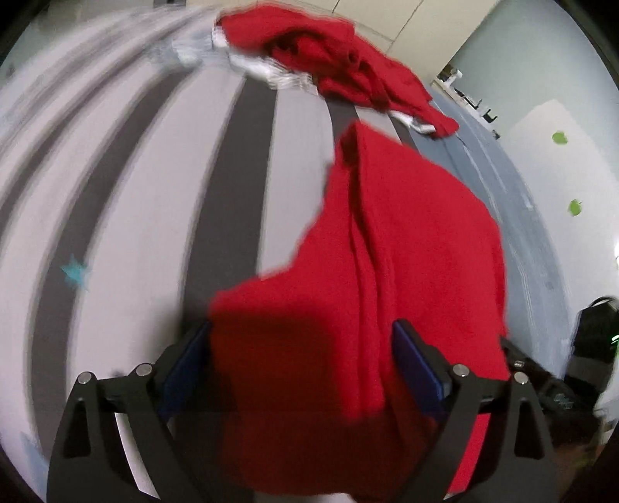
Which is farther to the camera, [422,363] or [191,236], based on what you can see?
[191,236]

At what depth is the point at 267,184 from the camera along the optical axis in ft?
0.57

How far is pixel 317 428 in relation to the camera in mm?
82

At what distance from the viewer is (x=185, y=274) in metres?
0.12

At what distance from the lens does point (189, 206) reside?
0.477 ft

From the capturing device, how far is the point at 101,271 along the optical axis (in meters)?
0.11

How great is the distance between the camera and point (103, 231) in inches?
4.59

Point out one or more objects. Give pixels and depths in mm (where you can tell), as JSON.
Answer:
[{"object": "folded red garment", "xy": [387, 271]}, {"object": "bed", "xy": [135, 194], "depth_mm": 136}]

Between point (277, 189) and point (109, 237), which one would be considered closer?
point (109, 237)

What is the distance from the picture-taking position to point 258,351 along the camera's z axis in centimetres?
9.8

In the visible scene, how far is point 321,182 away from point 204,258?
0.11 metres

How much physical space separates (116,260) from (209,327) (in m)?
0.08

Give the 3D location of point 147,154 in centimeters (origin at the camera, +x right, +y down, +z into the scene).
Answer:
(-12.8, -8.1, 15.5)

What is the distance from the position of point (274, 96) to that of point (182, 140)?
0.14 m

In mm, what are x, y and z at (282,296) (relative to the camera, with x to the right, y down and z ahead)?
(-10, 21, 112)

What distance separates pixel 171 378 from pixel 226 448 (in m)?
0.05

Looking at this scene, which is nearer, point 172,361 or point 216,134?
point 172,361

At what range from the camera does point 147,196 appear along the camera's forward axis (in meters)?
0.14
